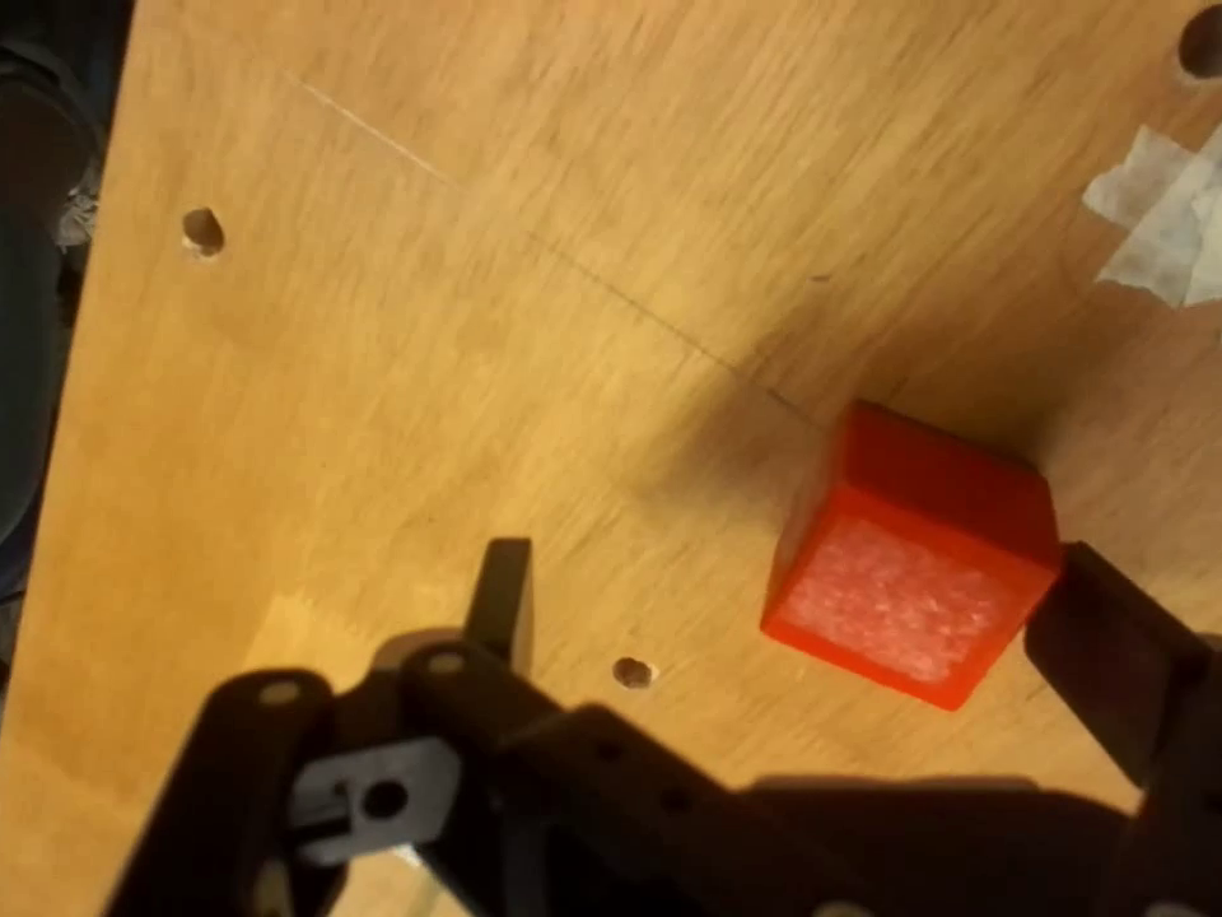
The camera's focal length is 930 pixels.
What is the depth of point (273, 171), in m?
0.178
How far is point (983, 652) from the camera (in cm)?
15.3
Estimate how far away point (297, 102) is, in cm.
16.9
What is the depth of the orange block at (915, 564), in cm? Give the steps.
Actual size ≈ 4.4 cm
Opposite edges: (869, 677), (966, 442)
Size in pixels = √((966 - 869)² + (677 - 442)²) = 254 px
Depth = focal length · actual size / size in pixels = 930 · 4.4 / 254 = 16.1 cm
